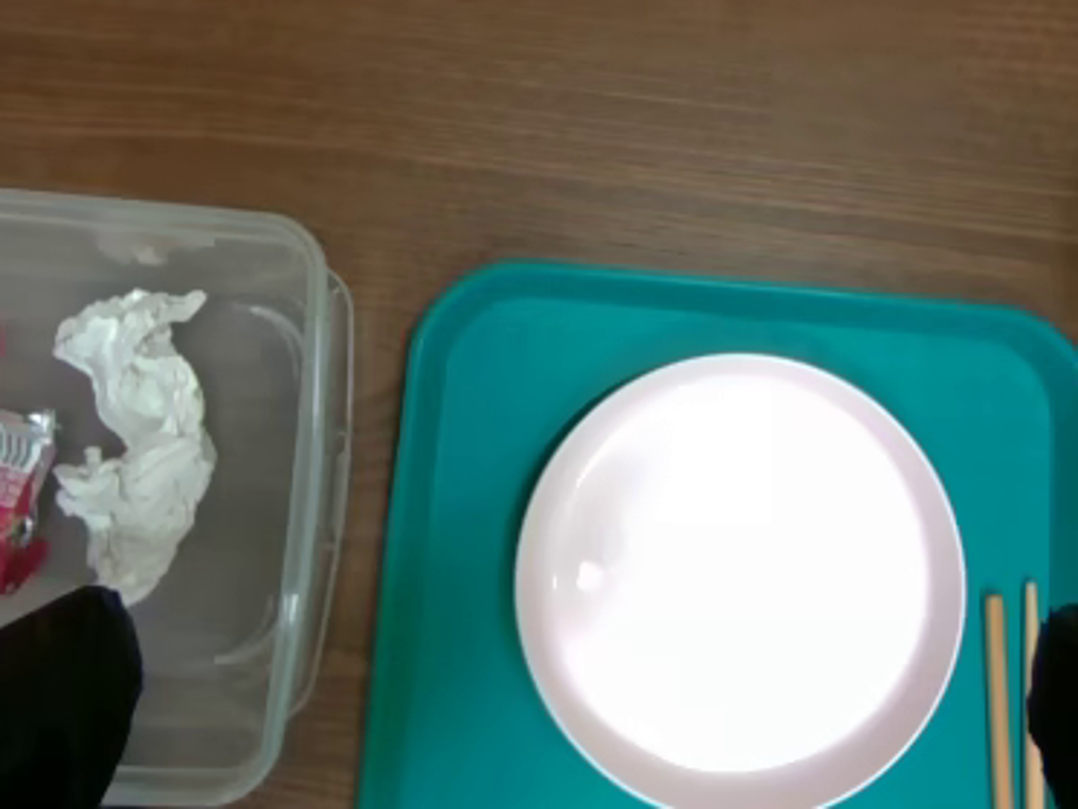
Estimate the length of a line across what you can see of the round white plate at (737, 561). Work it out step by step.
Actual size ~ 18.5 cm
Edge pixels: (517, 588), (963, 588)
Size in pixels = 963 - 517 = 446 px
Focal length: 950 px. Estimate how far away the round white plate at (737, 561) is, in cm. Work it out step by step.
Distance = focal length * actual size / size in pixels = 950 * 18.5 / 446 = 39.4 cm
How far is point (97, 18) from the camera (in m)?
0.424
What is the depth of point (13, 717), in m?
0.076
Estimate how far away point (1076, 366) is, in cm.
41.4
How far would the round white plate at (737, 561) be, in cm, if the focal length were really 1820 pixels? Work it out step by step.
Distance = focal length * actual size / size in pixels = 1820 * 18.5 / 446 = 75.5 cm
